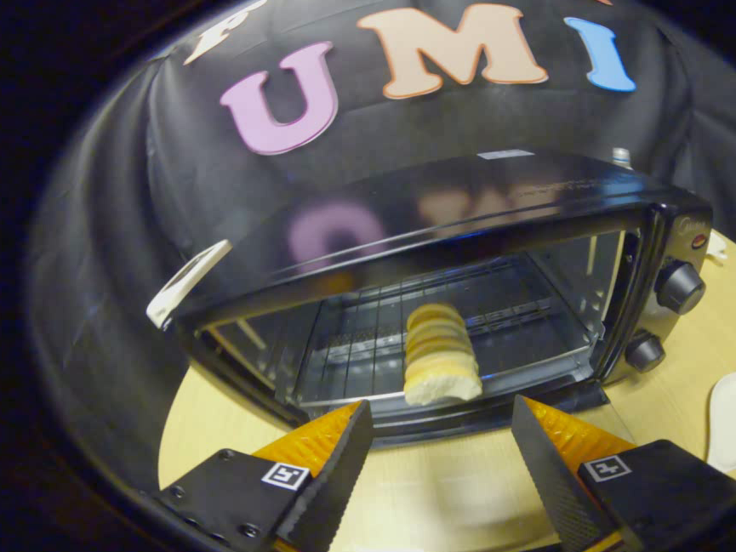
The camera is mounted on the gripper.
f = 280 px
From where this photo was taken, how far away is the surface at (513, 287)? 29.2 cm
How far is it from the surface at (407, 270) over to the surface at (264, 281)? 6.9 cm
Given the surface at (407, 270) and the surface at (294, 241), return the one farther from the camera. The surface at (294, 241)
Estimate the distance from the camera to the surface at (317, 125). 51.4 cm
